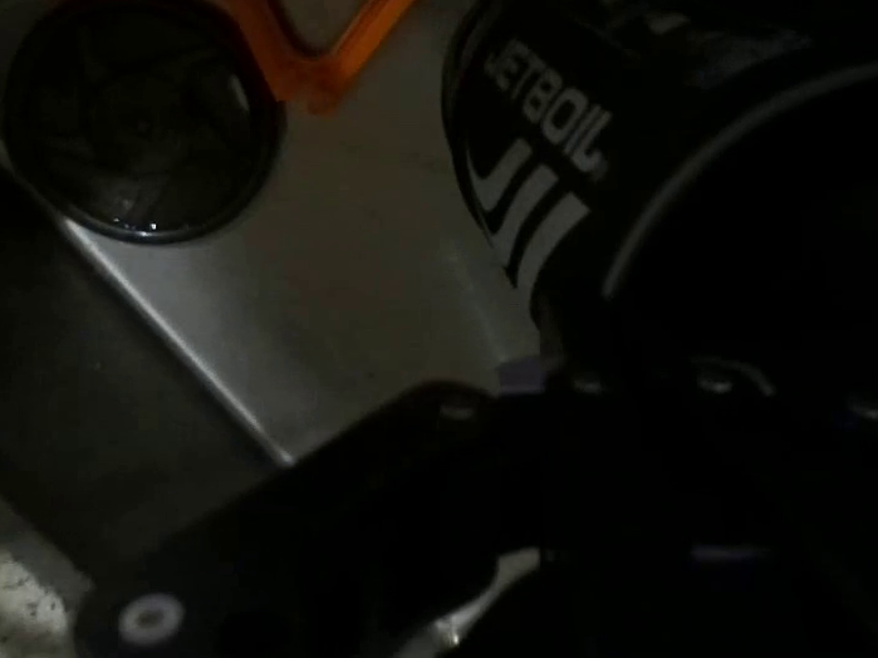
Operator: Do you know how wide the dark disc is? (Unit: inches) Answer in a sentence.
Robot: The span of the dark disc from edge to edge is 4.3in.
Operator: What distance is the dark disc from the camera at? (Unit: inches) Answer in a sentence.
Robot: From the lens, the dark disc is about 15.1in away.
